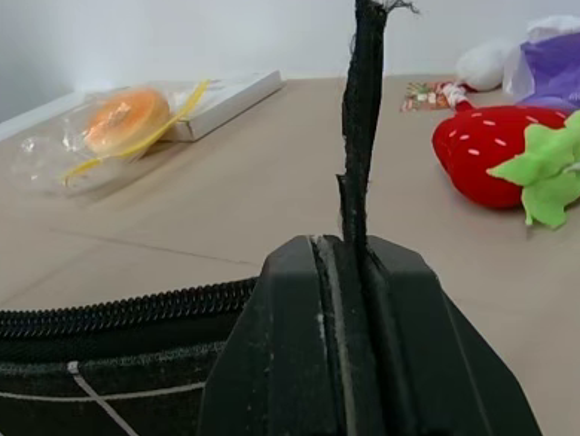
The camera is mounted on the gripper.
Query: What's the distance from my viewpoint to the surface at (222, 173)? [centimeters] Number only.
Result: 53.0
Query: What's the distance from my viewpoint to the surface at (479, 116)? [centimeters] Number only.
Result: 37.6
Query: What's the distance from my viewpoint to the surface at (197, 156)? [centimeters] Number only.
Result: 58.2
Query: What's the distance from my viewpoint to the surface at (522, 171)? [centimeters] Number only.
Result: 33.3
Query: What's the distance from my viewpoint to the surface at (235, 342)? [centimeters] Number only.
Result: 6.9
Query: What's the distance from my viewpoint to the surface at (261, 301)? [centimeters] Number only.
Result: 7.3
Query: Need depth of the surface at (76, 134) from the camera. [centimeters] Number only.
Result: 61.9
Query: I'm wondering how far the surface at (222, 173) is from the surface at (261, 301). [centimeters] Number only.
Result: 46.3
